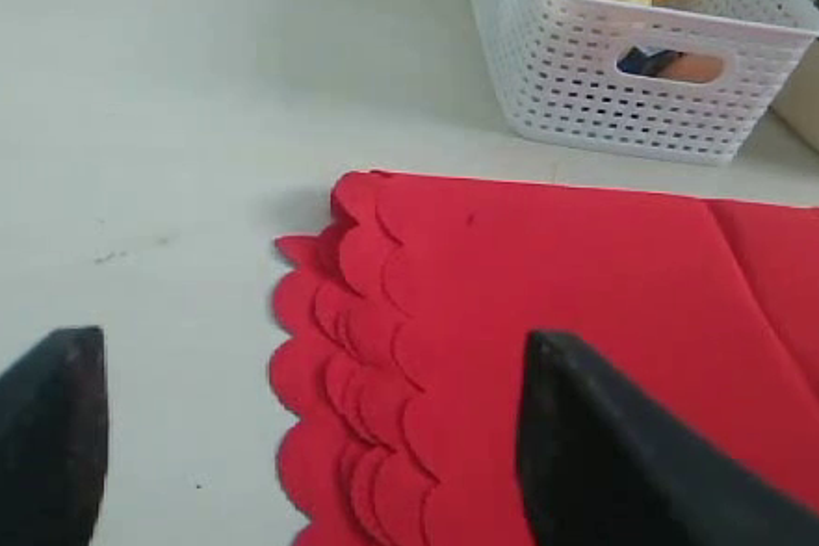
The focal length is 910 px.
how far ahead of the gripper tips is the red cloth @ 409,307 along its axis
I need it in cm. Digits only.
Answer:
22.1
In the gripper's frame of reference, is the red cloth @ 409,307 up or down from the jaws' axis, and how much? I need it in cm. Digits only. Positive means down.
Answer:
11.6
